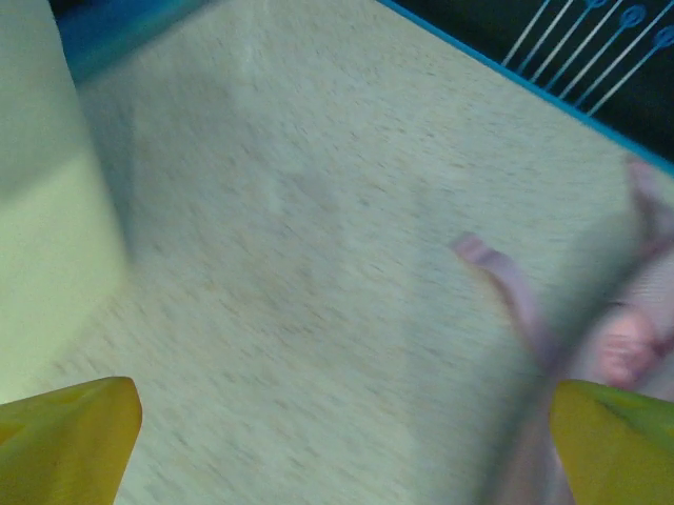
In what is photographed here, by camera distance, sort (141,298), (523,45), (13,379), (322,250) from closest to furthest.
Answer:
(13,379)
(141,298)
(322,250)
(523,45)

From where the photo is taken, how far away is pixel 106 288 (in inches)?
9.04

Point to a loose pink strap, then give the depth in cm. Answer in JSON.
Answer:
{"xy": [506, 284], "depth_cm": 30.7}

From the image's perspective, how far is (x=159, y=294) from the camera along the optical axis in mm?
245

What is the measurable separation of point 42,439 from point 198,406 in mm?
167

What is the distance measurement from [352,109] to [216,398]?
257 mm

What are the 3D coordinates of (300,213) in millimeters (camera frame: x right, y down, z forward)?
(-26, -28, 295)

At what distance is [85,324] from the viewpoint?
227 mm

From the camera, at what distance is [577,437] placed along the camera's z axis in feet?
0.273

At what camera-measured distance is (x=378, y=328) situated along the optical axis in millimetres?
267

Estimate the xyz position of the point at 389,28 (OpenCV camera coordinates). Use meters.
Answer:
(0.055, -0.236, 0.430)

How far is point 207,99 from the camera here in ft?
1.069

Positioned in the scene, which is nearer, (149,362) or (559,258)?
(149,362)

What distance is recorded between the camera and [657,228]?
377 millimetres

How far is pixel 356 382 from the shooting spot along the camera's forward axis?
0.813 ft

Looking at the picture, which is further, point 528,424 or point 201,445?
point 528,424

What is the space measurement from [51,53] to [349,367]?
20.6cm

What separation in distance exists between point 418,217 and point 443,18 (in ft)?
0.922
